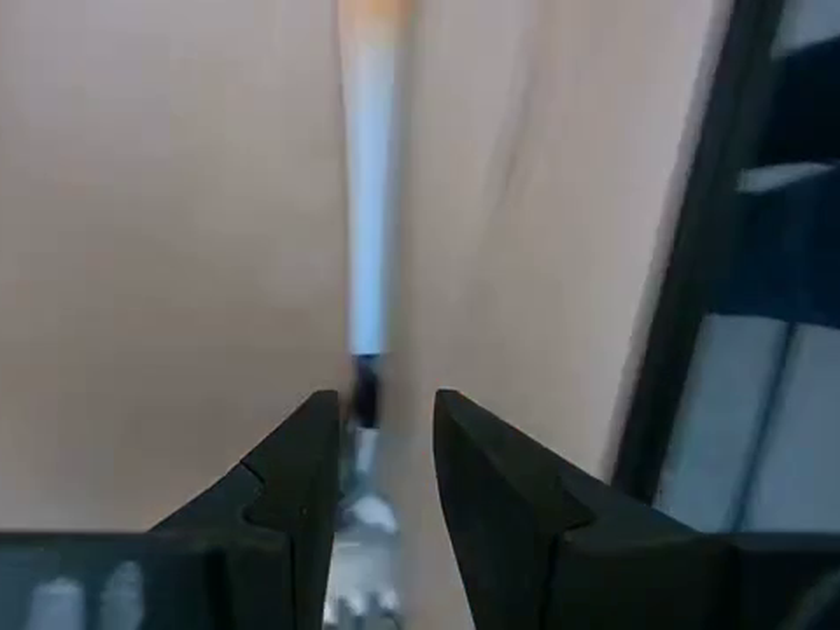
jaw tips to the slim orange-handled metal fork at (368,263) forward along the tool axis: 0.015 m
side offset from the fingertips to the slim orange-handled metal fork at (368,263): 0.005 m left
